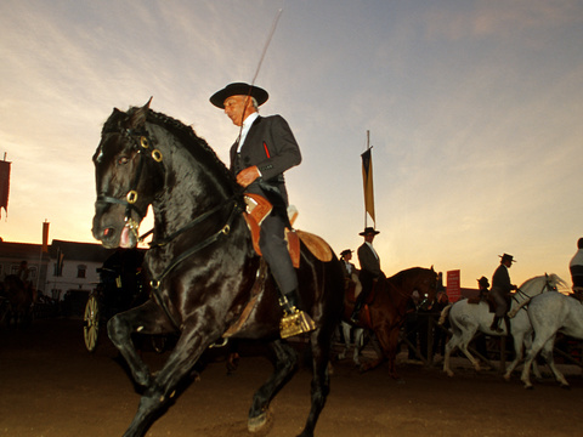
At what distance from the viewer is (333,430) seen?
5039 millimetres

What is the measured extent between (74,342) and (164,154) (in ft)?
43.4

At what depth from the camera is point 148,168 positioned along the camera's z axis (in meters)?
3.84

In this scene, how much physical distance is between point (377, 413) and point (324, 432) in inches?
55.8

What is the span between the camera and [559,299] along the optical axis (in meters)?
10.0

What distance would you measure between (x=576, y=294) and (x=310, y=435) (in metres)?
8.46

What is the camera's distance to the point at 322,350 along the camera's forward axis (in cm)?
496

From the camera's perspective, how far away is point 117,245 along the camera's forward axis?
344 cm

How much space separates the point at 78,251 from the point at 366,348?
2652 inches

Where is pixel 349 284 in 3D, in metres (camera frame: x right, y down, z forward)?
(1.26, 1.44, 10.20)

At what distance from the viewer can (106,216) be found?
3494 mm

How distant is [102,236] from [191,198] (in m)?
0.86

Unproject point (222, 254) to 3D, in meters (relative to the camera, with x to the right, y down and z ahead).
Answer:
(-0.58, 0.30, 3.98)

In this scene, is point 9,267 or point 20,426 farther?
point 9,267

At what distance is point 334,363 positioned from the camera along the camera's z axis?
537 inches

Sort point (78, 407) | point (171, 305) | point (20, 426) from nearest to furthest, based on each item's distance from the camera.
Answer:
point (171, 305) → point (20, 426) → point (78, 407)

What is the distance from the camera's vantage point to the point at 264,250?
4.27 meters

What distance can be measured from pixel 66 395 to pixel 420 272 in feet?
26.1

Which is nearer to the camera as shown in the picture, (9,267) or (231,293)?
(231,293)

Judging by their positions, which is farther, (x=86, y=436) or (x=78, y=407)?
(x=78, y=407)

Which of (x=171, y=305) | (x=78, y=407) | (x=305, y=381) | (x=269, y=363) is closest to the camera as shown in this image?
(x=171, y=305)

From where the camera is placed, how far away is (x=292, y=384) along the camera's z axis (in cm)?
842

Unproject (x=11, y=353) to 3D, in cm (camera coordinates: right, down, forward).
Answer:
(-642, 310, 1090)
